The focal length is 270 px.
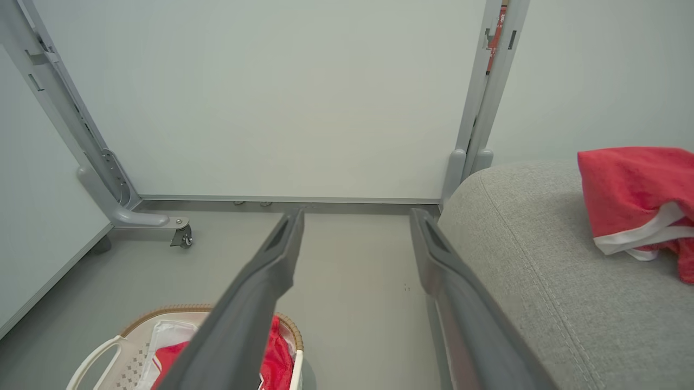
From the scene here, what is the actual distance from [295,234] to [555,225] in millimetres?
315

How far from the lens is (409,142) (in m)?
0.673

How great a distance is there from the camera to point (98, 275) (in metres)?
0.679

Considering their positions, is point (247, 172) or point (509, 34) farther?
point (247, 172)

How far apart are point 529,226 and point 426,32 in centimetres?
43.9

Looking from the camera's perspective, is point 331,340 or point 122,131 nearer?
point 331,340

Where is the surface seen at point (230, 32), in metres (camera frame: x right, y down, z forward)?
(-0.244, -0.342, 0.554)

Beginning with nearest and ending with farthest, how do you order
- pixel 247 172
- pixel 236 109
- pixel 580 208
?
pixel 580 208 < pixel 236 109 < pixel 247 172

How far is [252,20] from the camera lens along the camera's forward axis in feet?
1.770

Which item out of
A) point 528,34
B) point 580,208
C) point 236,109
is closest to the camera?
point 580,208

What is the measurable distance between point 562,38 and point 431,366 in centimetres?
69.9

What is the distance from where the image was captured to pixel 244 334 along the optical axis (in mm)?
63

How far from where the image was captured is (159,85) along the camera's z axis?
0.625m

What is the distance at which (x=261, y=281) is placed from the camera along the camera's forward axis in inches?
3.02

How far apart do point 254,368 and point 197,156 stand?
30.89 inches

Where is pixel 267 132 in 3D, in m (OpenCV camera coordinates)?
(-0.201, -0.157, 0.680)

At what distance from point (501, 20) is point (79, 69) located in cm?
95.9

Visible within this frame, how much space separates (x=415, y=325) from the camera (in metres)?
0.547

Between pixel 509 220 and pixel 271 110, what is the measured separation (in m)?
0.554

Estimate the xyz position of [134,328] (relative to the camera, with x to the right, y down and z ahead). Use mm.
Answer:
(-337, 215, 411)

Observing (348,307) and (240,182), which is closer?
(348,307)

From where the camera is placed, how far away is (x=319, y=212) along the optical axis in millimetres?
849

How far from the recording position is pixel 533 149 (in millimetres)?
660
